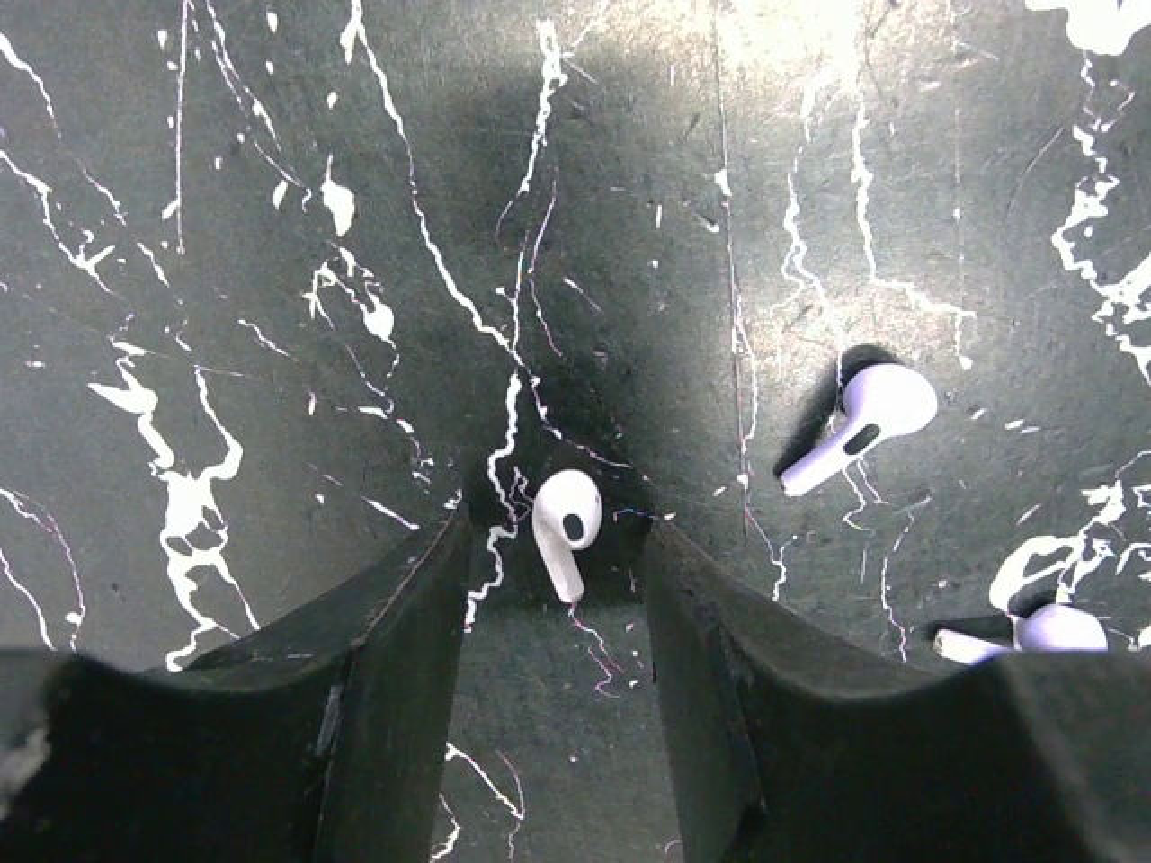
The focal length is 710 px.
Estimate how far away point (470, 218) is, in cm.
12.9
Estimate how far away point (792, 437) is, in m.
0.143
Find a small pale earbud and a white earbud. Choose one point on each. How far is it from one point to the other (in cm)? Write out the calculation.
Small pale earbud: at (1056, 628), depth ≈ 15.0 cm
White earbud: at (569, 507), depth ≈ 15.0 cm
Difference in the image plane ≈ 10.8 cm
Depth difference = 15.0 - 15.0 = 0.0 cm
Total distance = √(difference in the image plane² + depth difference²) = √(10.8² + 0.0²) = 10.8 cm
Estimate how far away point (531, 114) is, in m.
0.121
